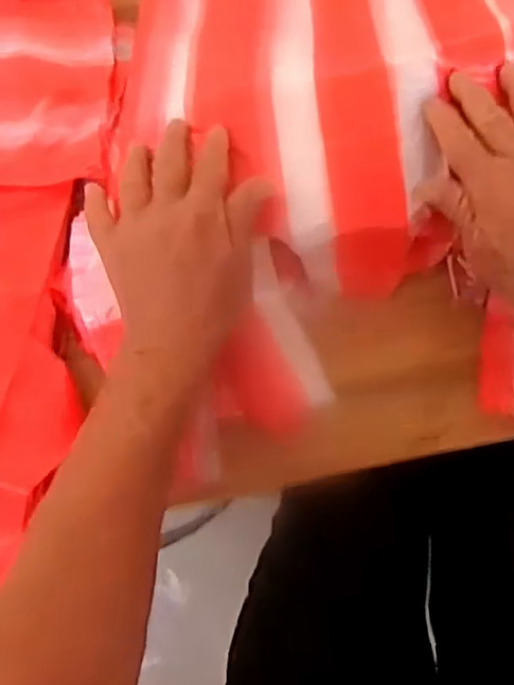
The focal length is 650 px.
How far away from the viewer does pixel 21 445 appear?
0.407m

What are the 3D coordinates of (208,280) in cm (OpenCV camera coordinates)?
(-2.6, -3.6, 35.7)

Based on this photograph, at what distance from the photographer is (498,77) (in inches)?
14.72

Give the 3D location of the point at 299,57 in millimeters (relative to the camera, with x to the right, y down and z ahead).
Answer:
(28, -191, 408)

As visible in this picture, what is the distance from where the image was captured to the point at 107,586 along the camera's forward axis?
30.3 centimetres

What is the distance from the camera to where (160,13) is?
0.479 meters

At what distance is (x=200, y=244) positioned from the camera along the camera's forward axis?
1.178 ft

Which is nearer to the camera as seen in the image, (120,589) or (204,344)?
(120,589)

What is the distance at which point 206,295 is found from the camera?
1.168 ft

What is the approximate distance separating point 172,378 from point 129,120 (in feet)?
0.642

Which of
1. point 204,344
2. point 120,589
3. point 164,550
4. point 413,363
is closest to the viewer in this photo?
point 120,589

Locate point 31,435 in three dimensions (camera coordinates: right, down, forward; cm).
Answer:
(-13.1, 5.1, 40.9)

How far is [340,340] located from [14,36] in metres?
0.346

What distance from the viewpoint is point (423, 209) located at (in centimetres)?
37.8

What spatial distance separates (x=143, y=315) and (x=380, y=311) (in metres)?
0.155

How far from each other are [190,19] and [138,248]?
0.208 metres

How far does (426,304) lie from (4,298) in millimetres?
276

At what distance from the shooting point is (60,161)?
0.458 m

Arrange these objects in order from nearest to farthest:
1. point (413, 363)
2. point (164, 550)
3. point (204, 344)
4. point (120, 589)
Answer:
point (120, 589), point (204, 344), point (413, 363), point (164, 550)

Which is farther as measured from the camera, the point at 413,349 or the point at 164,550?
the point at 164,550

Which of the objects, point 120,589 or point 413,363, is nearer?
point 120,589

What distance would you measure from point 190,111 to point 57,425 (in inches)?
8.40

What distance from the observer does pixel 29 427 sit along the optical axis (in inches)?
16.12
